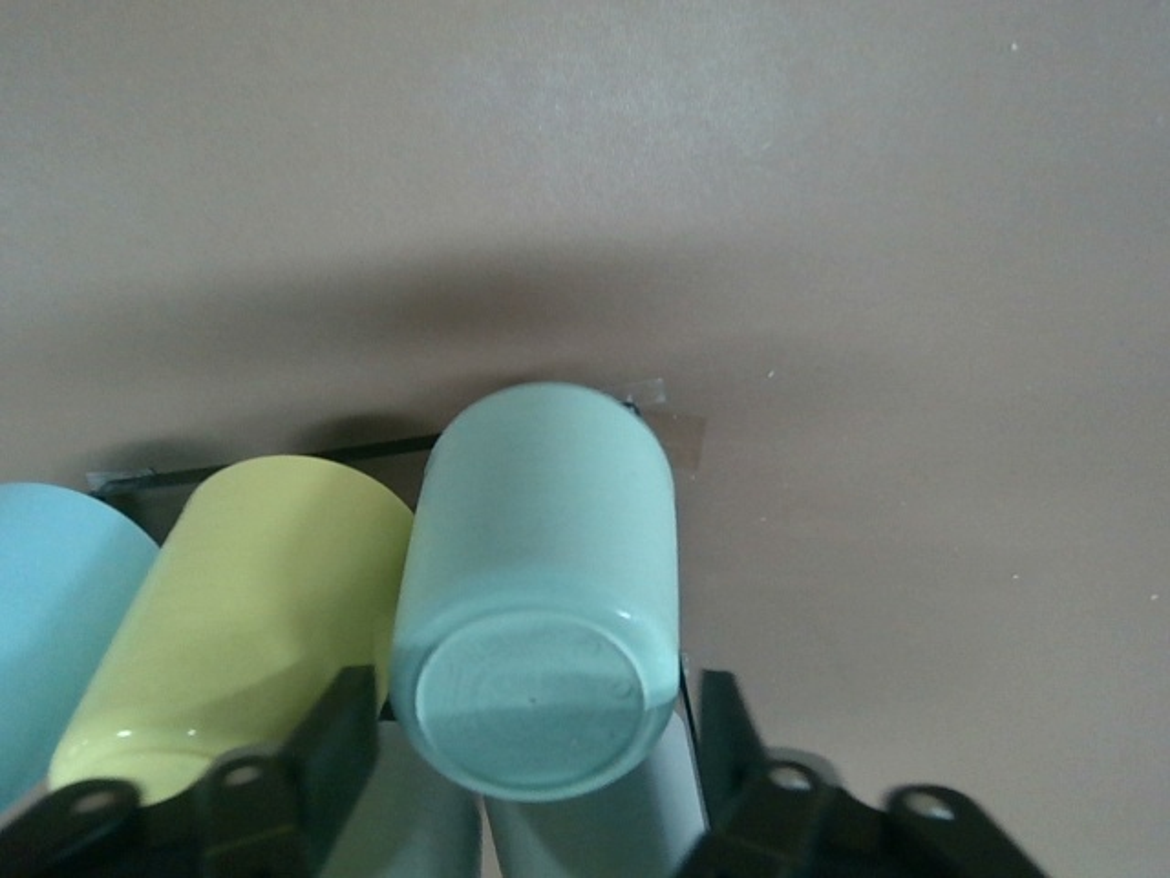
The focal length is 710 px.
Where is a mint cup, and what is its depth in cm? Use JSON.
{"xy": [542, 566], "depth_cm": 13.7}
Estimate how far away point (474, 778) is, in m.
0.148
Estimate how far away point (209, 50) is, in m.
0.235
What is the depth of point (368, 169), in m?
0.249
